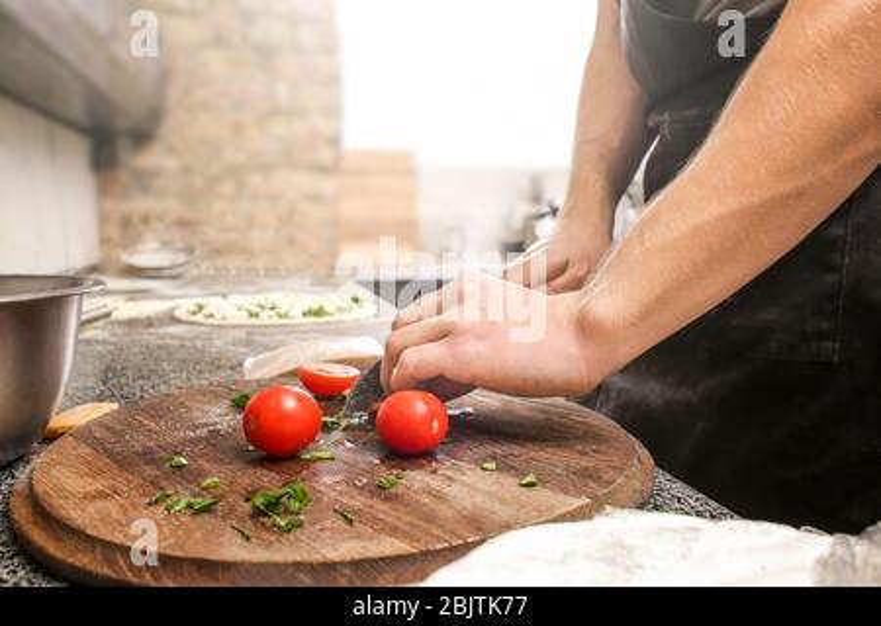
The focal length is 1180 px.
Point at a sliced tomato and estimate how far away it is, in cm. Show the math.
Position in the image: (327, 378)
Opposite edges: (300, 378), (357, 378)
Span in the image = 357 − 300 = 57 px
Actual span ≈ 4.5 cm
Distance from the camera = focal length × actual span ÷ span in the image = 1180 × 4.5 ÷ 57 = 93.2 cm
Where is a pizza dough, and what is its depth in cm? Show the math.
Position in the image: (278, 308)
Opposite edges: (173, 312), (374, 304)
Span in the image = √((374 − 173)² + (312 − 304)²) = 201 px
Actual span ≈ 27.0 cm
Distance from the camera = focal length × actual span ÷ span in the image = 1180 × 27.0 ÷ 201 = 158.5 cm
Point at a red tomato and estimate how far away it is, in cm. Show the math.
Position in the image: (282, 421)
Opposite edges: (243, 423), (320, 417)
Span in the image = √((320 − 243)² + (423 − 417)²) = 77 px
Actual span ≈ 4.9 cm
Distance from the camera = focal length × actual span ÷ span in the image = 1180 × 4.9 ÷ 77 = 75.1 cm
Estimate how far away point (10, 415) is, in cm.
75.3
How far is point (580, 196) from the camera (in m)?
1.06
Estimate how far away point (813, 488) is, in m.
0.87
